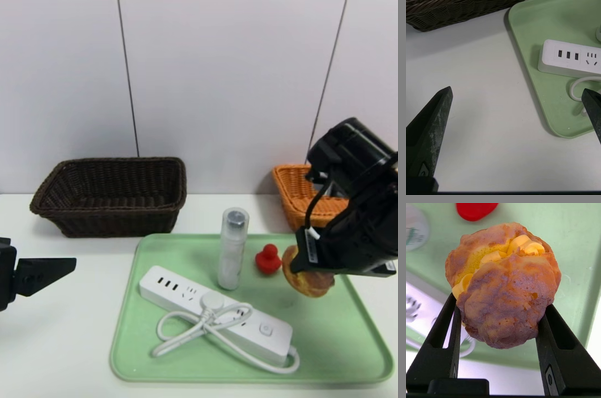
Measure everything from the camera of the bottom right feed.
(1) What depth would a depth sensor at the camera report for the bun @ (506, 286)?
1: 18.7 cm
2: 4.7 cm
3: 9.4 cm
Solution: 3
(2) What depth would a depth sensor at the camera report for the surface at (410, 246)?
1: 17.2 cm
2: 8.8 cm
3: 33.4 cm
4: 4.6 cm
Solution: 1
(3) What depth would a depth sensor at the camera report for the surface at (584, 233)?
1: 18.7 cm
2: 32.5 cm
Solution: 1
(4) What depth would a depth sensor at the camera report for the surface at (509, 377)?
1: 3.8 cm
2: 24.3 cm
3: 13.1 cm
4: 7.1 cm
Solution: 2
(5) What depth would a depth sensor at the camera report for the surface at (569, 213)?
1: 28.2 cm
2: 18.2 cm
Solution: 2
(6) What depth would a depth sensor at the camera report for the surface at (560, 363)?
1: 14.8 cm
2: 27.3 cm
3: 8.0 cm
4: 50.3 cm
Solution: 3
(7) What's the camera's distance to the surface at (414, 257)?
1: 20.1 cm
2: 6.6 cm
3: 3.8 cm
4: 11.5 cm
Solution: 1
